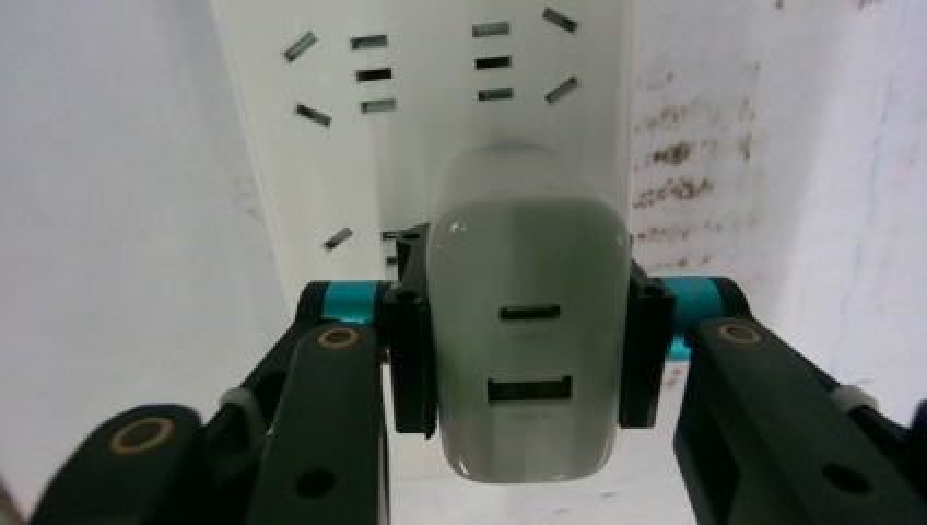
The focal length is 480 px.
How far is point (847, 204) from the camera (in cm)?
14.2
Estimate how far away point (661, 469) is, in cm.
17.8
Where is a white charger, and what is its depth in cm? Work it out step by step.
Location: (530, 243)
Edge pixels: (431, 315), (624, 315)
Size in the image = 624 - 431 = 193 px
Physical size ≈ 3.2 cm
Depth = focal length · physical size / size in the image = 480 · 3.2 / 193 = 8.0 cm
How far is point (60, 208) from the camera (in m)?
0.136
